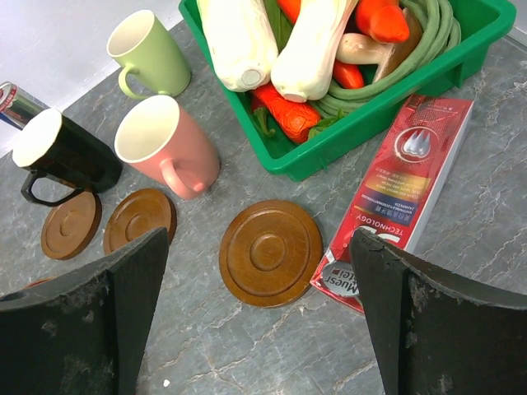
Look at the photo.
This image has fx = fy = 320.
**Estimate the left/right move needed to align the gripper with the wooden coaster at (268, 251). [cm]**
Right by 1.0cm

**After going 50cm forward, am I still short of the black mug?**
No

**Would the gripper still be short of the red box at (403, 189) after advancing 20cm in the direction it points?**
No

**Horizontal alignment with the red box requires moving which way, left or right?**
Right

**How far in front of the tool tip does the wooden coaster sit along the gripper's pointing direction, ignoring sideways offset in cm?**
8.3cm

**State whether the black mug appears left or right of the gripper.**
Left

